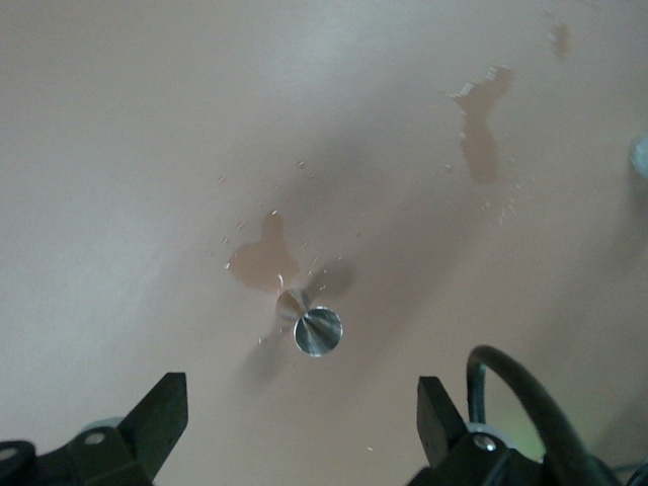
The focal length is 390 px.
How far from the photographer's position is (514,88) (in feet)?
1.85

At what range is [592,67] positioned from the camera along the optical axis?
0.60 meters

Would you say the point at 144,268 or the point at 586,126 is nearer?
the point at 144,268

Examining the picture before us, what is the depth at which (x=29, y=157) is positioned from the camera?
395 millimetres

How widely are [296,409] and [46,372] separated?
28.2 cm

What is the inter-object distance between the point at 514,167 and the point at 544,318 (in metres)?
0.24

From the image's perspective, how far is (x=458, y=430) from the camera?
0.378ft

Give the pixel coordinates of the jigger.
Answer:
(312, 327)

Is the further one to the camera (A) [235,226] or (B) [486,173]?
(B) [486,173]

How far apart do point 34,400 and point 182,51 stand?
40.7 centimetres

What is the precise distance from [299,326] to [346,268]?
0.458 ft

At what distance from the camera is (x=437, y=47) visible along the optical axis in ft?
1.71

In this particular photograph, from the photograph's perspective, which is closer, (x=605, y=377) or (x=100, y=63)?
(x=100, y=63)

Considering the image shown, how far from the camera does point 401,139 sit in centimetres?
51.5

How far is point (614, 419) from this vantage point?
66.8 cm

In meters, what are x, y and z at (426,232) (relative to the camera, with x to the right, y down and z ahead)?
(0.136, -0.021, 0.536)

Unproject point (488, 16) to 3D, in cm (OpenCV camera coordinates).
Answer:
(22.5, -32.2, 54.2)

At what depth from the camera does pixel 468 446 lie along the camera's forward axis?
10.3 centimetres
